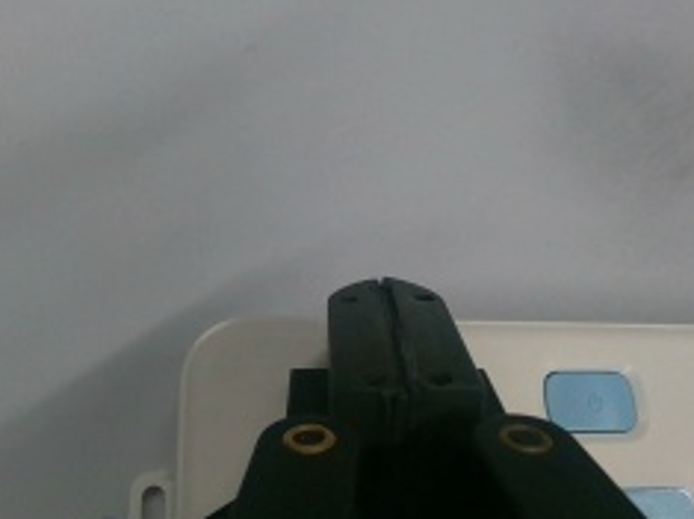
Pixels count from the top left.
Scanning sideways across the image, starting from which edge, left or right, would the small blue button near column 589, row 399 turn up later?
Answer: Left
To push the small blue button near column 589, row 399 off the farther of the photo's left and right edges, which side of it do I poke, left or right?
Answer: Right
